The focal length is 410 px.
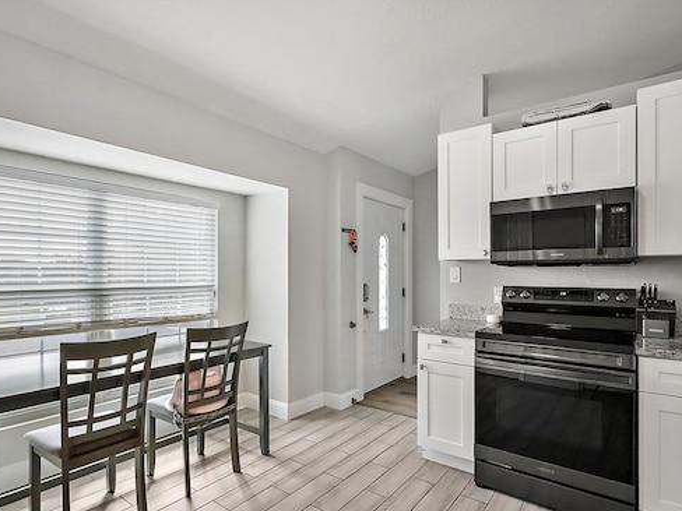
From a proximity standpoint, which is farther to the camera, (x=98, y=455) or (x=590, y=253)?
(x=590, y=253)

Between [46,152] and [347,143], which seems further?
[347,143]

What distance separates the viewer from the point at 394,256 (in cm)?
484

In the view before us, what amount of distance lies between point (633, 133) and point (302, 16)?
1992 mm

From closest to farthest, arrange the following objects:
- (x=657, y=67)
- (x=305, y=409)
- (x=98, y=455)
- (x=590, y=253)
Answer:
(x=98, y=455) < (x=590, y=253) < (x=657, y=67) < (x=305, y=409)

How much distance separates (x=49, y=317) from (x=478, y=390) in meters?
2.88

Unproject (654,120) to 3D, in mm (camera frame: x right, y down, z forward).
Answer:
(1751, -750, 2328)

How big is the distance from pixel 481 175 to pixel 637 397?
163 cm

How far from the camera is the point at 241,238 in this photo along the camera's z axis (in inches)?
161

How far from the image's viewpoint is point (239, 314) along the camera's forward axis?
160 inches

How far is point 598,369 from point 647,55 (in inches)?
83.4

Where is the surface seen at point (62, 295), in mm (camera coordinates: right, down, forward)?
(-1929, 278, 2799)

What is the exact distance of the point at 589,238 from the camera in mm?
2483

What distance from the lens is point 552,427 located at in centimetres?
228

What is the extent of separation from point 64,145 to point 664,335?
370 centimetres

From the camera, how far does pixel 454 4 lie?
232cm

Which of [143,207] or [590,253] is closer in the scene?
[590,253]

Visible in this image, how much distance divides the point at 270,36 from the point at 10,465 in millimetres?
3071

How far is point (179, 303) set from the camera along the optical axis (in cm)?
360

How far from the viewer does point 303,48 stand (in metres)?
2.59

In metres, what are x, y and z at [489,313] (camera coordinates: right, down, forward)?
(1.13, 0.45, 3.11)

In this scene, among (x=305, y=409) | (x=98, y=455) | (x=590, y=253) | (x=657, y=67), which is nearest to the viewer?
(x=98, y=455)

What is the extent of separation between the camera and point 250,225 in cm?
407
